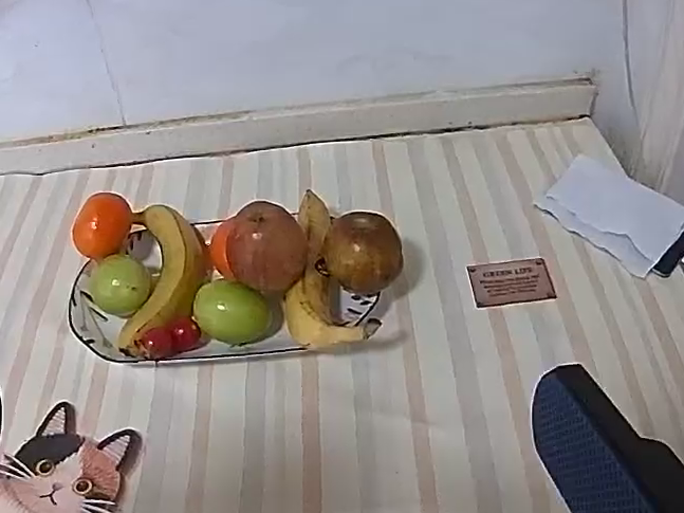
- Measuring each object's horizontal distance from the right edge of the image, which is farther, the brown fruit @ x=365, y=250 or the brown card @ x=500, y=284? Return JSON.
- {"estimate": "the brown fruit"}
- If the brown fruit @ x=365, y=250 were turned to face the brown card @ x=500, y=284, would it be facing to the left or right in the photo? Return JSON.
- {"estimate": "right"}
